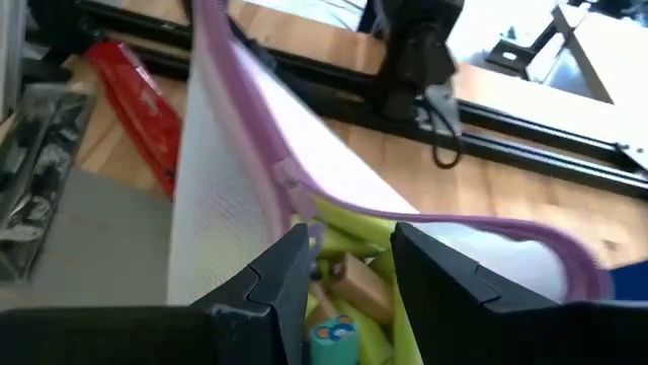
Straight-line distance, the point at (375, 134) to the point at (415, 190) (centimetres)? Just the number.
Answer:
8.2
For the point at (21, 45) and the point at (522, 332), how much farther from the camera is the first (centimetres)? Just the number.
Answer:
24.6
Camera-to-point at (118, 206) range (centimetres)? Just the number.
Answer:
27.1
What depth does the camera see the point at (148, 45) at (centimetres)? Just the number.
Answer:
37.1
what is distance of the point at (128, 186) to the camera
(Unit: centimetres) Just the number.
Answer:
28.3
I want to know how far the point at (415, 190) is from the camera. (Unit: centimetres) Just the number.
Answer:
34.5
Say the depth of the point at (375, 134). (Unit: centimetres) Just the number.
Answer:
38.0
